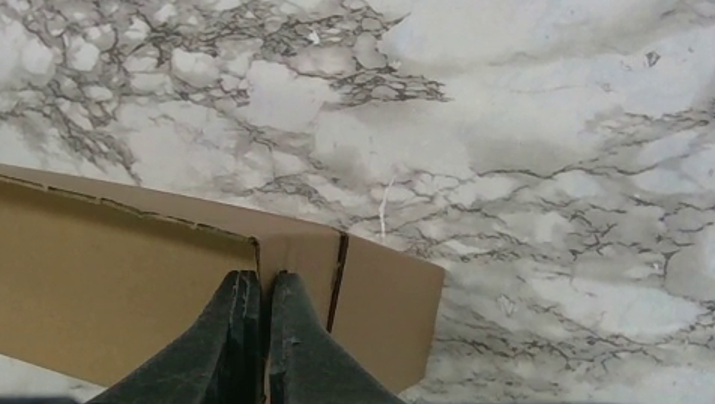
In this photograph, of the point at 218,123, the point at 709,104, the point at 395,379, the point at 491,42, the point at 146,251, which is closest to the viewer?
the point at 146,251

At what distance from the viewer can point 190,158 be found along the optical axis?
0.409 metres

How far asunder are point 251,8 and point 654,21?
231 mm

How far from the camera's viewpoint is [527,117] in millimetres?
358

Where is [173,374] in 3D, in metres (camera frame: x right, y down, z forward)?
(-0.024, 0.023, 0.084)

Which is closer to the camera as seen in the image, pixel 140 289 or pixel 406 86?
pixel 140 289

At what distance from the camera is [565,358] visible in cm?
33.4

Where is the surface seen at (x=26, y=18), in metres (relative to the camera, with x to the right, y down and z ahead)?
(-0.249, -0.138, 0.465)

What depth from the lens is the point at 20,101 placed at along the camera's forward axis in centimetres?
45.5

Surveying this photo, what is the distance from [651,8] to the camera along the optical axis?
350 millimetres

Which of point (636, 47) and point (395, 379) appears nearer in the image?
point (395, 379)

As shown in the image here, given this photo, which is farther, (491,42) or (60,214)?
(491,42)

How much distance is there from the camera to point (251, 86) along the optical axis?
15.94 inches

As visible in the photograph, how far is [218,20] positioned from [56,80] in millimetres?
132

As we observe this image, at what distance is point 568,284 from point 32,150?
36.1 centimetres

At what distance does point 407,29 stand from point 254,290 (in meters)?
0.286

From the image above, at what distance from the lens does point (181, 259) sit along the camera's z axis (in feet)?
0.661

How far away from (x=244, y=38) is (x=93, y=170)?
0.444 feet

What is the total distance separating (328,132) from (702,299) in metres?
0.209

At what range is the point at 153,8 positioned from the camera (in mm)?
435

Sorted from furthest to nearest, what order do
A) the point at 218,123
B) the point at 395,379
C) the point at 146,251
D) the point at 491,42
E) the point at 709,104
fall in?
the point at 218,123 → the point at 491,42 → the point at 709,104 → the point at 395,379 → the point at 146,251

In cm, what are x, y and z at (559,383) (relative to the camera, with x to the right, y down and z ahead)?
(9.9, 9.0, 33.3)

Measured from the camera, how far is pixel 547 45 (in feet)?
1.184
